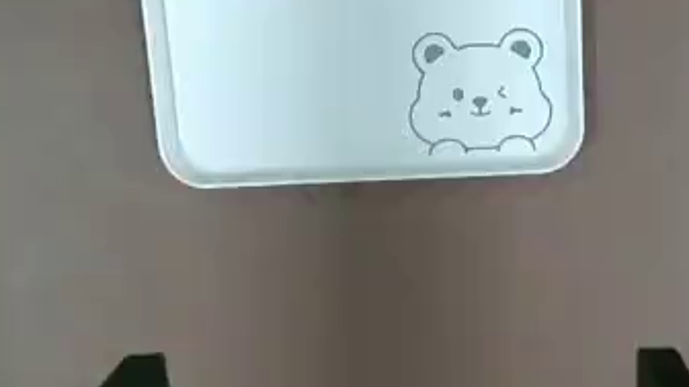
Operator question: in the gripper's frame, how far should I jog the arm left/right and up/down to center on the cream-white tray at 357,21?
0.061 metres to the left, 0.046 metres up
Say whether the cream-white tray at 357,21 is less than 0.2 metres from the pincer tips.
nope
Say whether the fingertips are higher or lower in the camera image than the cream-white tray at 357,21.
lower
